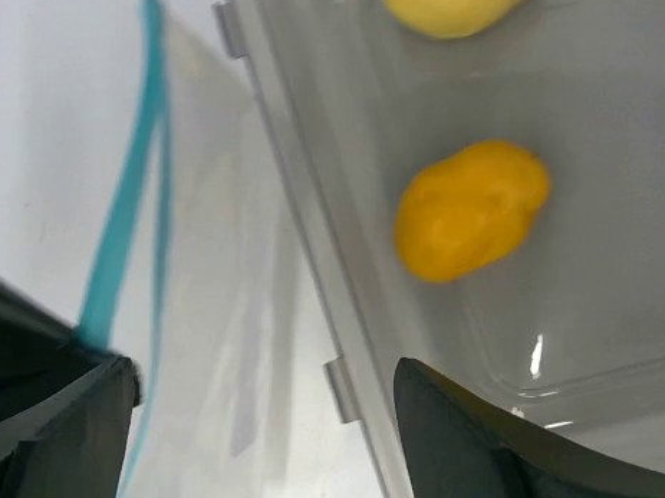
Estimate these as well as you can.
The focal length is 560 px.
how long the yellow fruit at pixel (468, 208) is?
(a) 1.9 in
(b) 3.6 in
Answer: b
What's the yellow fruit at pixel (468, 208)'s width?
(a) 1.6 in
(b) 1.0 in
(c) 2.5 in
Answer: c
